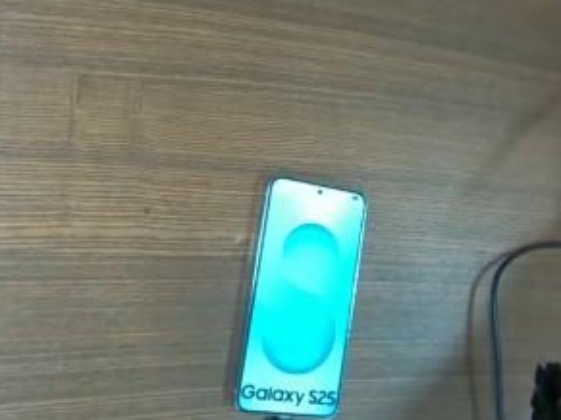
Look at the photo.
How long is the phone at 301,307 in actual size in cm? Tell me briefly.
The estimated length of the phone at 301,307 is 14.5 cm.
